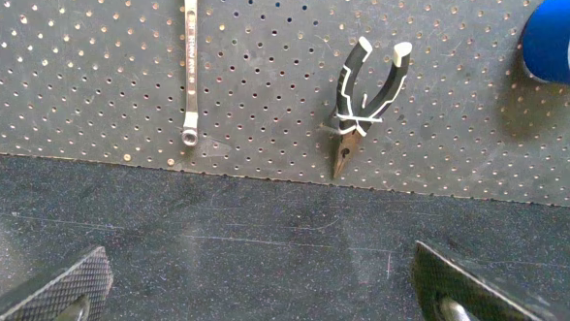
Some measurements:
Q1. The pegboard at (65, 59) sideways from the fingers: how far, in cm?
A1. Probably 20.9 cm to the left.

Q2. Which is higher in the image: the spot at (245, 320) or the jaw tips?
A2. In the image, the jaw tips appear higher than the spot at (245, 320).

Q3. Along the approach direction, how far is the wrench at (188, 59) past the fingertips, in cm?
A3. The wrench at (188, 59) is 23.8 cm ahead.

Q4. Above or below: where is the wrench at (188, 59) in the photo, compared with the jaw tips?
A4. In the photo, the wrench at (188, 59) is above the jaw tips.

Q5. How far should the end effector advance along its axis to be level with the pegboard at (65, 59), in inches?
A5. Roughly 9.6 in.

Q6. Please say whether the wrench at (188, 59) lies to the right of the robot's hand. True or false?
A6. false

